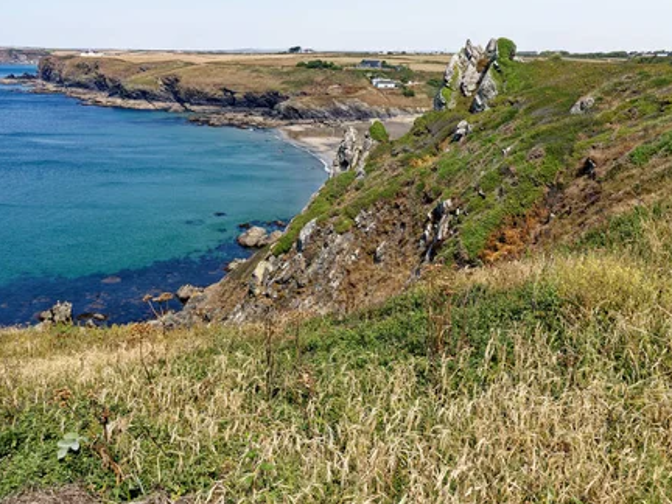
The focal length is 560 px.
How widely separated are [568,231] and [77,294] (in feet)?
105

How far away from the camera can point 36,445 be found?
6.13 m

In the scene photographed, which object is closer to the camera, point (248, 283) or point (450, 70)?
point (248, 283)

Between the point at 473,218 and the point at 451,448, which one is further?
the point at 473,218

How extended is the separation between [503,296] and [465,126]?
25208mm

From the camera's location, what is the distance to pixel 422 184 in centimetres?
2697

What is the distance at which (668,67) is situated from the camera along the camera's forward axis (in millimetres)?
33737

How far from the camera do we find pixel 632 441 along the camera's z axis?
5.80 meters

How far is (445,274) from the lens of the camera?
1047 centimetres

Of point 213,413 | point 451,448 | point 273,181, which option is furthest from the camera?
point 273,181

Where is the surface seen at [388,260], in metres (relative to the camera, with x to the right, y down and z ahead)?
(2.21, 0.37, 24.21)

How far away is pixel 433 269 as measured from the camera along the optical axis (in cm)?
998

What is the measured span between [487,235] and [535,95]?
19.1m

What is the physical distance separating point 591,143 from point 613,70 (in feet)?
57.8

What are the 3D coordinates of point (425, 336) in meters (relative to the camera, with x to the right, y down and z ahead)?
(1.39, 1.33, 8.89)

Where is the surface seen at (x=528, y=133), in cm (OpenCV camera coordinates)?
(855, -532, 2562)

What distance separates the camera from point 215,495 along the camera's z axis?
5.36 metres

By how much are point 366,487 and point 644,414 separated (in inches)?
129

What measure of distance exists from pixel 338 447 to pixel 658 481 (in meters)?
3.00

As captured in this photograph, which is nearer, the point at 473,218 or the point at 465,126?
the point at 473,218

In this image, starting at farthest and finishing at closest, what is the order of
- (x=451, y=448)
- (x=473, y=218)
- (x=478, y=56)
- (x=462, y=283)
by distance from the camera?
(x=478, y=56) > (x=473, y=218) > (x=462, y=283) > (x=451, y=448)

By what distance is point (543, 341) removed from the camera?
7.92 meters

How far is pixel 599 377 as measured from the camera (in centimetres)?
696
